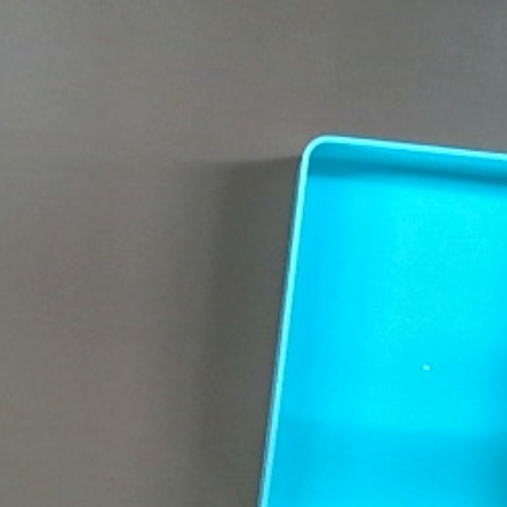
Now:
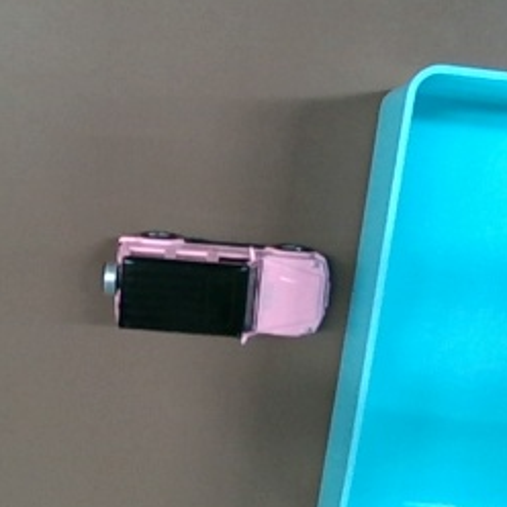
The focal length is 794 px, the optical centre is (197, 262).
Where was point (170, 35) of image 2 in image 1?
[147, 107]
